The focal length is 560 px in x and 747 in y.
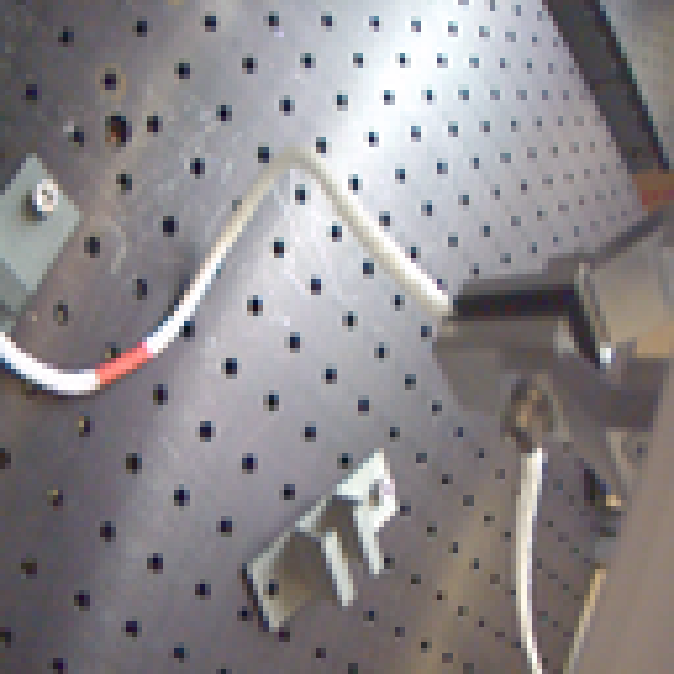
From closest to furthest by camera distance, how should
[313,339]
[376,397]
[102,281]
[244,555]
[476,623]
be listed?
[102,281] < [244,555] < [313,339] < [376,397] < [476,623]

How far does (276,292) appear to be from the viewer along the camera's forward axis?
257 mm

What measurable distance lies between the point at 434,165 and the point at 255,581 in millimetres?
202

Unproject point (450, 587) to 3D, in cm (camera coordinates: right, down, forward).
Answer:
(6.7, 11.5, 32.9)

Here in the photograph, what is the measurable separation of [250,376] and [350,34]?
0.149 m

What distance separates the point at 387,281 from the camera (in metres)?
0.297

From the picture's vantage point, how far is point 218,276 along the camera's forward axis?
0.240 meters

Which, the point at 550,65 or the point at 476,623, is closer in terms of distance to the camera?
the point at 476,623

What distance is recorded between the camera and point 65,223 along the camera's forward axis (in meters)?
0.181

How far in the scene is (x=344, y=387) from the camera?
0.281 metres

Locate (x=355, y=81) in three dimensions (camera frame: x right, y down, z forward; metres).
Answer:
(0.007, -0.105, 0.286)

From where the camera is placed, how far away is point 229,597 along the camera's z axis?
24.1 centimetres

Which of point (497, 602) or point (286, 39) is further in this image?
point (497, 602)

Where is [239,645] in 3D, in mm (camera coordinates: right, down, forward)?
(-48, 108, 244)

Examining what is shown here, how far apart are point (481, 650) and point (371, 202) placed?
236 millimetres

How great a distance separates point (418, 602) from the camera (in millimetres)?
312

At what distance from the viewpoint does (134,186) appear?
0.216 m

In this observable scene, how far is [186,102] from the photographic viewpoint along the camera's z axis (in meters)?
0.230

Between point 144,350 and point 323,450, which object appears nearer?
point 144,350

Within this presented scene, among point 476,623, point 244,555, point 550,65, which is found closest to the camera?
point 244,555

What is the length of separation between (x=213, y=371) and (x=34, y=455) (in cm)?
8.2

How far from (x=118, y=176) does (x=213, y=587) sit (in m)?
0.141

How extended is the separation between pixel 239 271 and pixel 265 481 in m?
0.074
